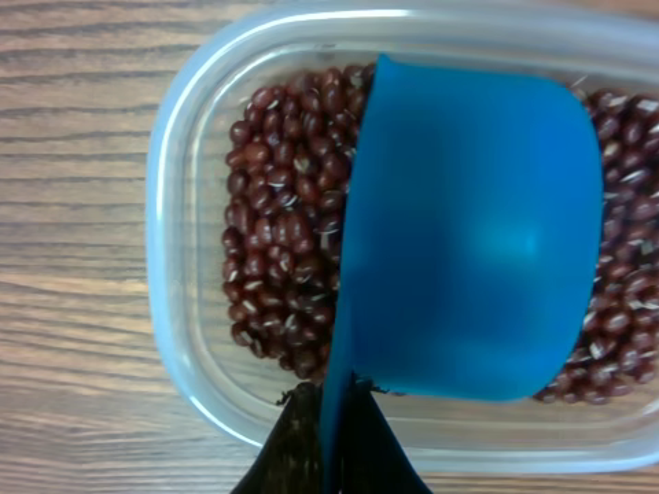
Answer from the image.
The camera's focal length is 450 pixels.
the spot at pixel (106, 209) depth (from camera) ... 17.8 cm
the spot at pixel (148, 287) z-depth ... 18.1 cm
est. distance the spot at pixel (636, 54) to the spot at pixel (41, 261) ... 24.3 cm
